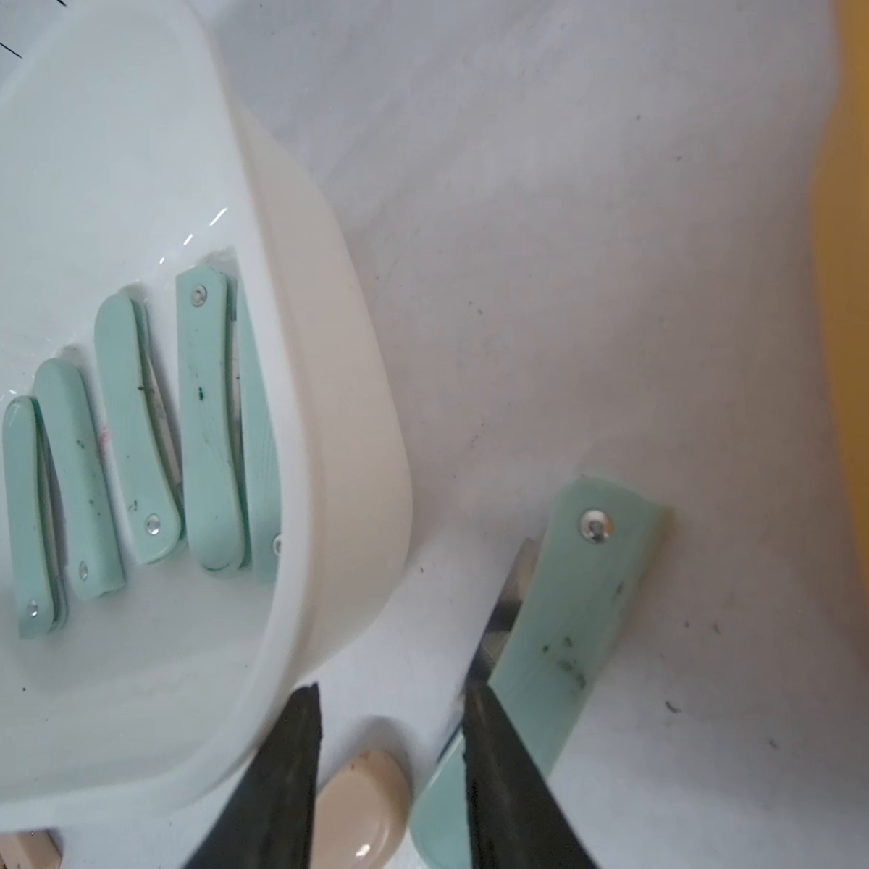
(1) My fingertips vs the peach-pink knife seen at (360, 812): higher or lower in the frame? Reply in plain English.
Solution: In the frame, the fingertips appear higher than the peach-pink knife seen at (360, 812).
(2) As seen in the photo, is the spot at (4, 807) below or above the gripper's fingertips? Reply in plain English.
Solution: The spot at (4, 807) appears below the gripper's fingertips in the photo.
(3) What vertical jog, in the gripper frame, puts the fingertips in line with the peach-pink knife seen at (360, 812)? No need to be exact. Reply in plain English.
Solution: In the gripper frame, the peach-pink knife seen at (360, 812)'s up/down displacement from the approach line is 4 centimetres down.
